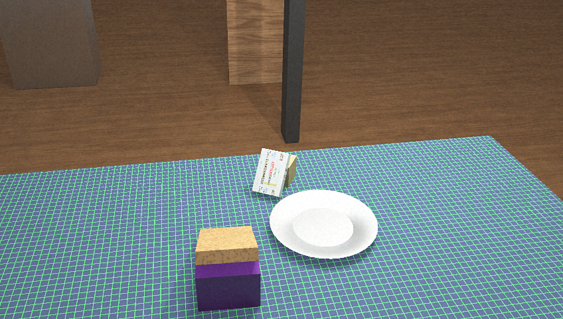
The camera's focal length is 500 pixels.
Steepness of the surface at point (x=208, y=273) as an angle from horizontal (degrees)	0
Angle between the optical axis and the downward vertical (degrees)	58
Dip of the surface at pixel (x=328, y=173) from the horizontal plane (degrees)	0
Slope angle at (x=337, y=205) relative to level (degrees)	22
